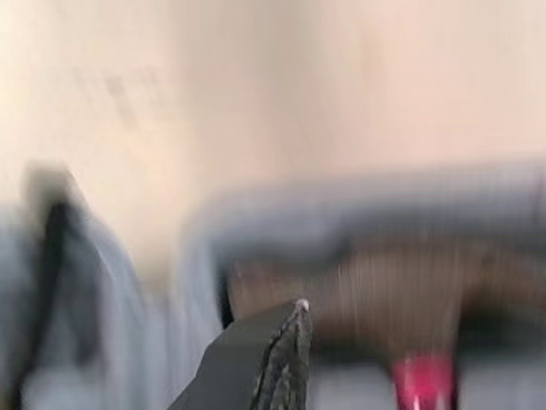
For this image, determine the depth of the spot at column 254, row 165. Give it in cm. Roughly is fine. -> Depth: 15cm.
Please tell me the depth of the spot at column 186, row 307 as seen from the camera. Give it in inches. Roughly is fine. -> It's about 5in away.
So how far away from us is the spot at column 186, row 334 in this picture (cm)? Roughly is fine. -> It's roughly 12cm from the lens.
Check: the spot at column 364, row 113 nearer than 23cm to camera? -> yes
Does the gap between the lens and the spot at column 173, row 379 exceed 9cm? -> yes
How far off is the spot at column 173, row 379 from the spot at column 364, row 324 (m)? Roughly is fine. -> It comes to 0.04m.
